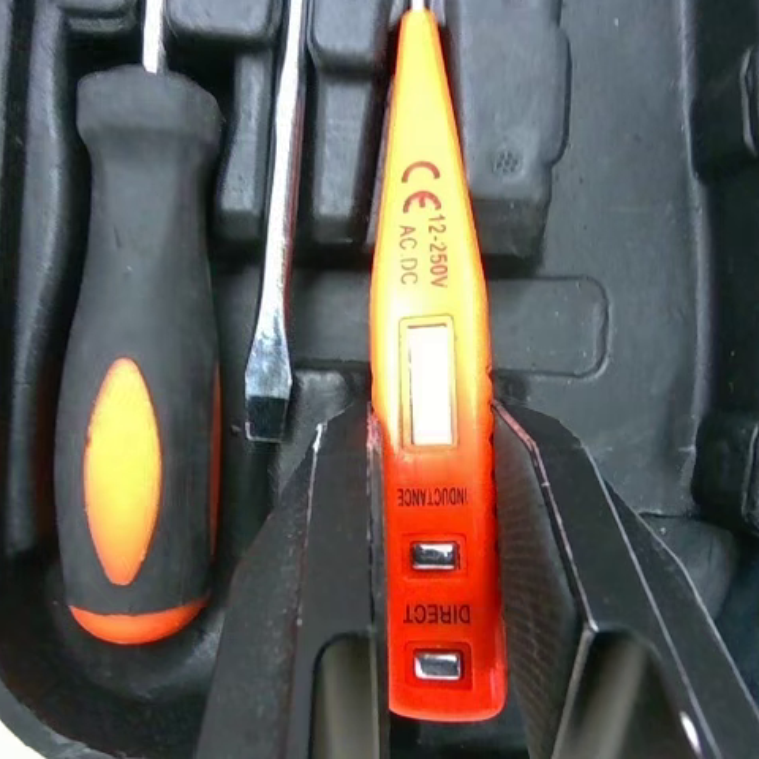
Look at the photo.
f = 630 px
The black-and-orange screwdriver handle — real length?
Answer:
approx. 9.0 centimetres
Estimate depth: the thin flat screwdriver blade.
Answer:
approx. 10.0 centimetres
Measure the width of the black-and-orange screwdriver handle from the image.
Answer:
approx. 2.3 centimetres
